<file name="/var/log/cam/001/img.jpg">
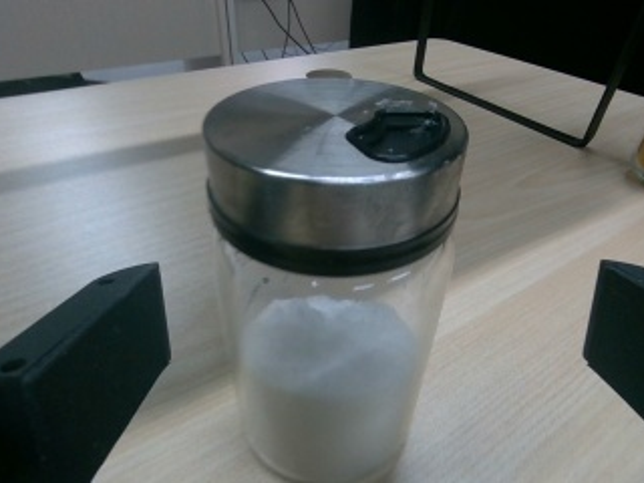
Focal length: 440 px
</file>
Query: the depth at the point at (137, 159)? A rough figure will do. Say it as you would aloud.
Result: Fourteen inches.
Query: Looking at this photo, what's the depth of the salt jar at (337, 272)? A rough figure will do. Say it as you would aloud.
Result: Four inches.
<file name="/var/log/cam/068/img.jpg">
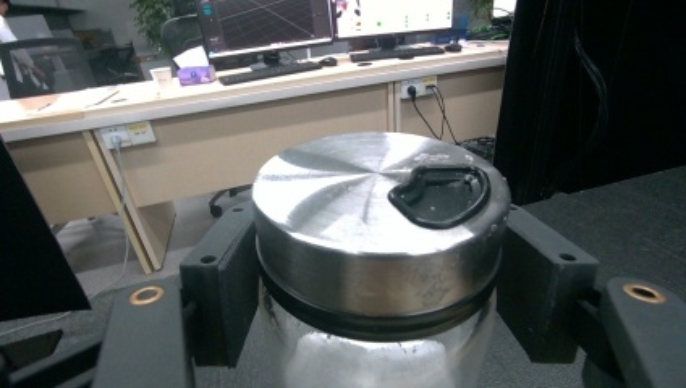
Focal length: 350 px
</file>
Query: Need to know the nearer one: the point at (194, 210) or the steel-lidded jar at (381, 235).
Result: The steel-lidded jar at (381, 235).
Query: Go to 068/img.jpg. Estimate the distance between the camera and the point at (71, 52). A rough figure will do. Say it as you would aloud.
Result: Sixty-seven inches.
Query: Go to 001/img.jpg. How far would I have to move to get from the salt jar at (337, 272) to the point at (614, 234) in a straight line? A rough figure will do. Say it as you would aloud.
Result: Eleven inches.
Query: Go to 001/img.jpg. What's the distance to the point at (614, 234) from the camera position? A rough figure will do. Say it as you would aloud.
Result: Twelve inches.
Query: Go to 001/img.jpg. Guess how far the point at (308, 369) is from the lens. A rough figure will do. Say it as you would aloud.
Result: Five inches.
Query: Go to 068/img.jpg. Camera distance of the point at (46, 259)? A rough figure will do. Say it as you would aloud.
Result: Forty inches.
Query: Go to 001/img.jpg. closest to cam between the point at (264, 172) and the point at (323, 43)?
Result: The point at (264, 172).
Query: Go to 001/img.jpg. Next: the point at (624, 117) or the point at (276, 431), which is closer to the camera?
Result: The point at (276, 431).
